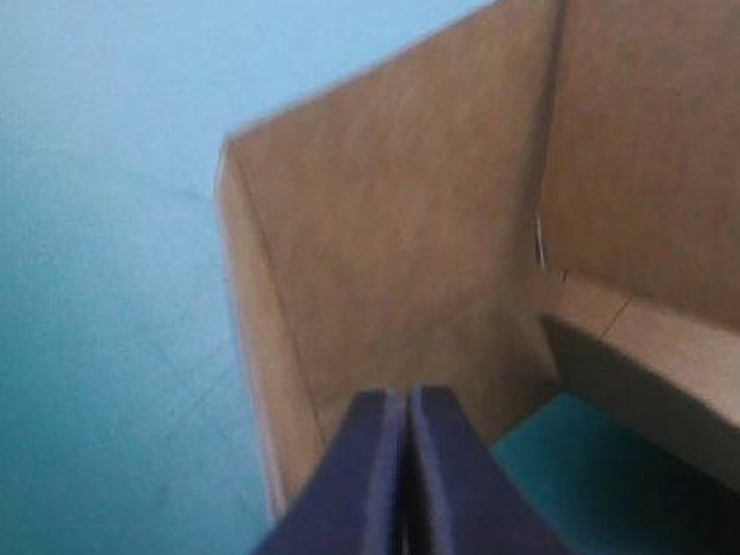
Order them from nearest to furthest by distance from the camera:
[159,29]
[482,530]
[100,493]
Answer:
[482,530] → [100,493] → [159,29]

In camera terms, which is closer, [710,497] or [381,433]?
[381,433]

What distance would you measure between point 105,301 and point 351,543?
35.1 cm

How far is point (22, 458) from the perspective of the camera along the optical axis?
380mm

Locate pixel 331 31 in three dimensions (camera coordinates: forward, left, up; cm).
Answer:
(48.0, 2.1, 13.6)

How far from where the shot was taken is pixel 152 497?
0.375 m

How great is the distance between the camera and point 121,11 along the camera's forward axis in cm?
48.0

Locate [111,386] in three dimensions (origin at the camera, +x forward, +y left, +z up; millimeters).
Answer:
(394, 113, -48)

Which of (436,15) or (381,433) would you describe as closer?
(381,433)

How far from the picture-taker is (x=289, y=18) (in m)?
0.482

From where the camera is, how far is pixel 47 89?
1.500 feet

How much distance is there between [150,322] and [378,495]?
1.091 ft

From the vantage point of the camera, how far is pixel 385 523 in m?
0.087

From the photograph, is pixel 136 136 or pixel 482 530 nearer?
pixel 482 530

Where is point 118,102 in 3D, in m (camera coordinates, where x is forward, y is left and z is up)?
(0.456, 0.130, 0.091)

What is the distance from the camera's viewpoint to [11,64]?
46.3 cm

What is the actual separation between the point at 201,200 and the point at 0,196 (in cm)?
9.5

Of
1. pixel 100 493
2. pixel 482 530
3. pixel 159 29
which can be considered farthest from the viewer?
pixel 159 29

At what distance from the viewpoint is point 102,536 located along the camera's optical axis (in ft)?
1.208

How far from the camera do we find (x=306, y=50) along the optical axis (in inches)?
18.67

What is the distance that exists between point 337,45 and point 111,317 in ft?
0.621

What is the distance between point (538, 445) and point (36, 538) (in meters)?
0.211

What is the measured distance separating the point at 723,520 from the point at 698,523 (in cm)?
1.1
